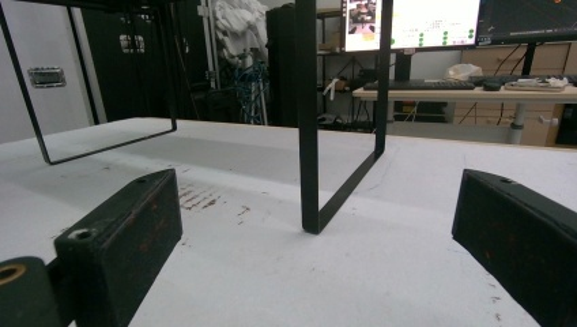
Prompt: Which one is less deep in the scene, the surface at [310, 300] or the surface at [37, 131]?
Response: surface at [310, 300]

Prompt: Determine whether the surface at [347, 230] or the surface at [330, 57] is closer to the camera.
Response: surface at [347, 230]

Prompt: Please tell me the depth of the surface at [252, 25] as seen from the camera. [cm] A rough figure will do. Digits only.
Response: 239

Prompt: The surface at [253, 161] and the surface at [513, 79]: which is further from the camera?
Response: surface at [513, 79]

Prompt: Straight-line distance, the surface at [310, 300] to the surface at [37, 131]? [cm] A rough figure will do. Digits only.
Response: 39

